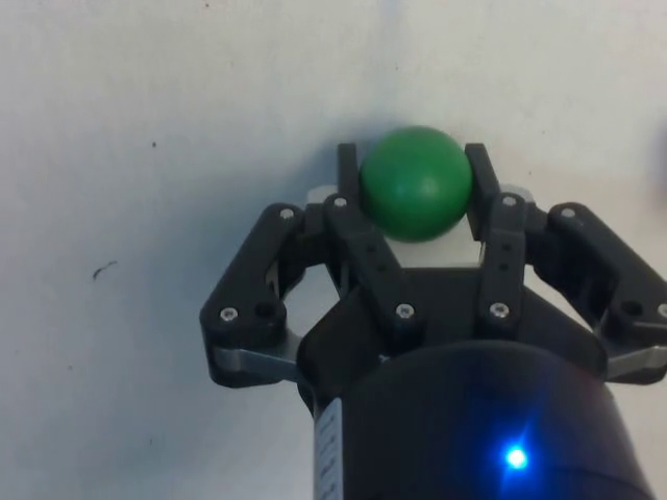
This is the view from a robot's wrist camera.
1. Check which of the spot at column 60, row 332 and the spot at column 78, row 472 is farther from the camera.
It would be the spot at column 78, row 472.
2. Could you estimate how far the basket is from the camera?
The camera can't see the basket from here.
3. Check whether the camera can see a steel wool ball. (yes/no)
no
